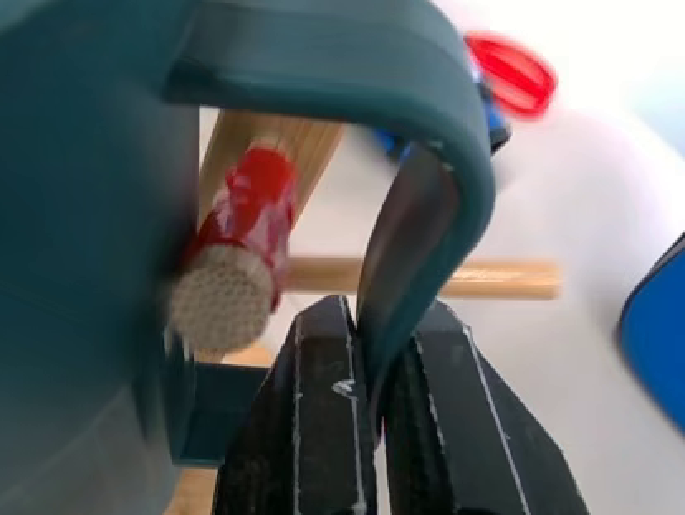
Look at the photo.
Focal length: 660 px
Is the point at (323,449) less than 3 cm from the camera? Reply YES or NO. NO.
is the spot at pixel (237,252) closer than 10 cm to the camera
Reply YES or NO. YES.
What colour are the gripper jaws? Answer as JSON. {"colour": "black"}
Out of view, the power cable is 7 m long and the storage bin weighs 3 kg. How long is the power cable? The power cable is 7 m long.
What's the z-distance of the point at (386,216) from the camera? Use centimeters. Approximately 7.9 cm.
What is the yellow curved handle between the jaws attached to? The handle is dark teal, not yellow; it's on a teal object.
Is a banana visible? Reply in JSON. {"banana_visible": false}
